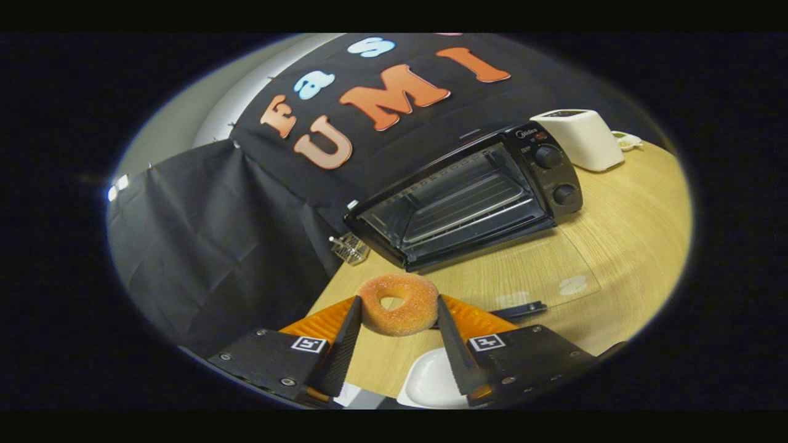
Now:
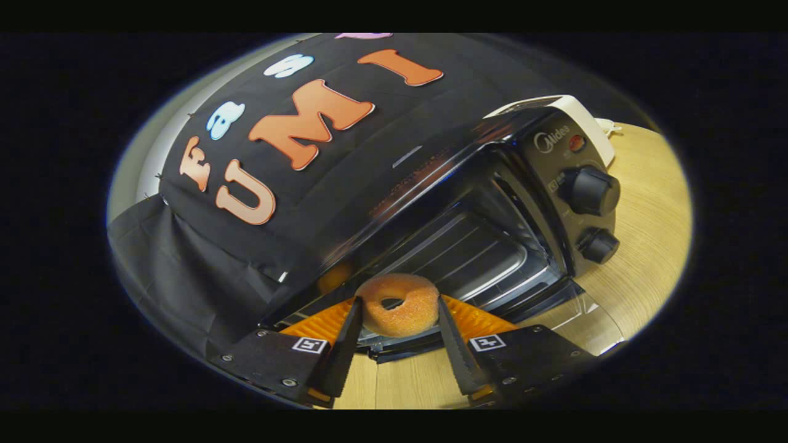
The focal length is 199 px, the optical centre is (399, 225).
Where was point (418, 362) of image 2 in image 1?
[441, 274]
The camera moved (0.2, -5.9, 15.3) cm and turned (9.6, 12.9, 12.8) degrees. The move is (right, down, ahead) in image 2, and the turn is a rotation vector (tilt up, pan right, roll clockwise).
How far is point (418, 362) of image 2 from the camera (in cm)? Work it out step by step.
Same point in image 1: (441, 274)
Lens distortion: too large to triangulate
Estimated depth ≈ 20.9 cm
